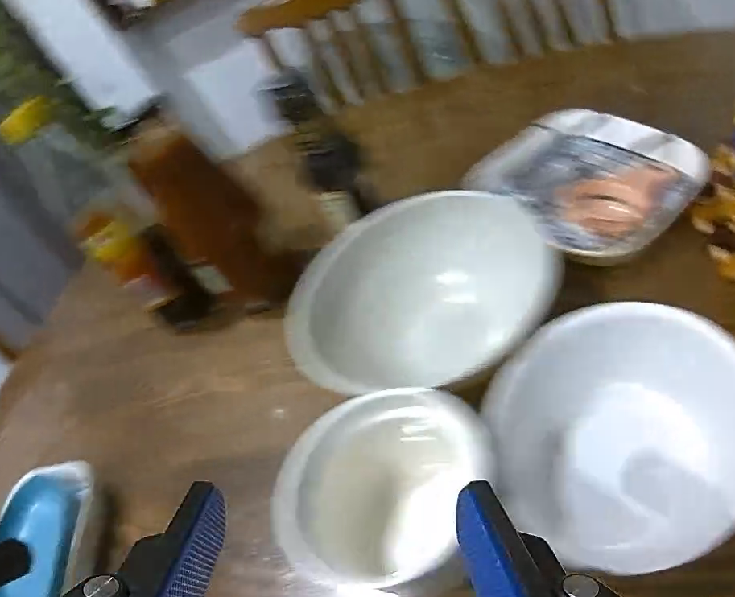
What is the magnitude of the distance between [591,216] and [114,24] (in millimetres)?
1390

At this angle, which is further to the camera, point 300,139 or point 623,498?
point 300,139

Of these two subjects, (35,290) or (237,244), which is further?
(35,290)

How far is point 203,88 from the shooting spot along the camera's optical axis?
4.693ft

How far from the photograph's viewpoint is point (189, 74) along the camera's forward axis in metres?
1.391

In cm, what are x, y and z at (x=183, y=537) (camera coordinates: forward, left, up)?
(8.4, 3.6, -4.6)

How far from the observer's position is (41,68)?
113.5cm

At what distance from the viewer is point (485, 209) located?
0.276m

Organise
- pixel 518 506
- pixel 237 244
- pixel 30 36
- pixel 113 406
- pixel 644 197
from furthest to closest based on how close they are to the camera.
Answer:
pixel 30 36, pixel 113 406, pixel 237 244, pixel 644 197, pixel 518 506

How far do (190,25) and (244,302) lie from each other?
128.4 centimetres

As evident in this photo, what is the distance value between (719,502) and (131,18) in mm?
1548

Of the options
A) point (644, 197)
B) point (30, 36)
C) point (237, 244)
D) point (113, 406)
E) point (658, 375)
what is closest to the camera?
point (658, 375)

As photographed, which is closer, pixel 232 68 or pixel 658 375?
pixel 658 375

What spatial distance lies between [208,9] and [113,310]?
1116 mm

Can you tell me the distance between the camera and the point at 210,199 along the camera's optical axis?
32.5 cm

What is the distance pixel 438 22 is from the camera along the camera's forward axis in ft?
3.810

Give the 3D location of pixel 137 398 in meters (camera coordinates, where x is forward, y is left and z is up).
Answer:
(0.390, 0.199, -0.083)

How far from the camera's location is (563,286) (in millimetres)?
283

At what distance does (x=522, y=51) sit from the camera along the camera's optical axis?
3.417 ft

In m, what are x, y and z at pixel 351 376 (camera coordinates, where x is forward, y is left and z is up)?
(0.251, 0.008, -0.040)

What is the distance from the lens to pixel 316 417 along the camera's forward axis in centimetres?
29.4

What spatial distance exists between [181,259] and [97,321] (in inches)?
9.07

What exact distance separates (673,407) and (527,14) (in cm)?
110.1
